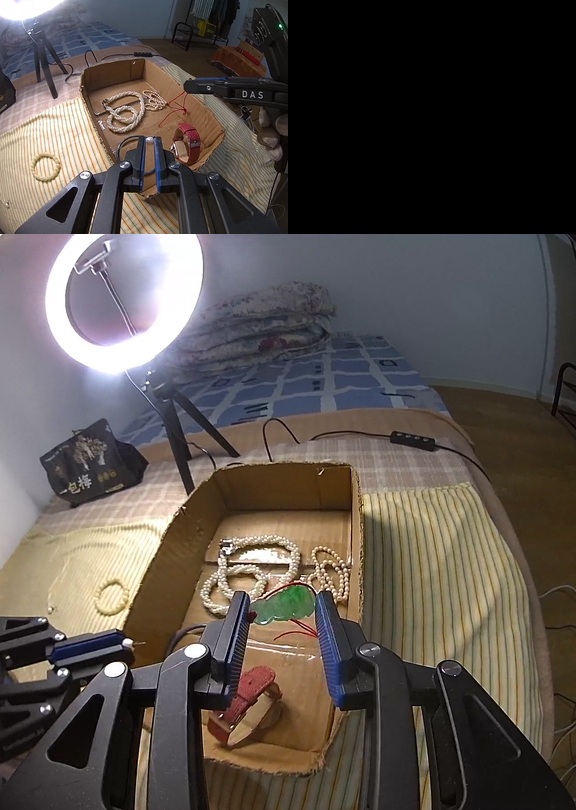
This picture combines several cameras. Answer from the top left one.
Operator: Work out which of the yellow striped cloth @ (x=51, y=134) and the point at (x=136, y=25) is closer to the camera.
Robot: The yellow striped cloth @ (x=51, y=134), by the look of it.
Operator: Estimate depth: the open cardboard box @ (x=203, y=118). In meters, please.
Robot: About 0.218m from the camera.
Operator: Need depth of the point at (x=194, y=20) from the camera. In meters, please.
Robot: Around 1.640m.
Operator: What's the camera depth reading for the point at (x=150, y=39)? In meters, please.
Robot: The point at (x=150, y=39) sits about 1.693m away.
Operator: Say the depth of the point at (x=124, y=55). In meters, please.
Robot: Roughly 0.441m.
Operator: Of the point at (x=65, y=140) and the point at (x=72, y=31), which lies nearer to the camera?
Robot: The point at (x=65, y=140), it seems.
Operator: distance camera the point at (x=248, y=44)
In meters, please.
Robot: Maybe 1.065m.
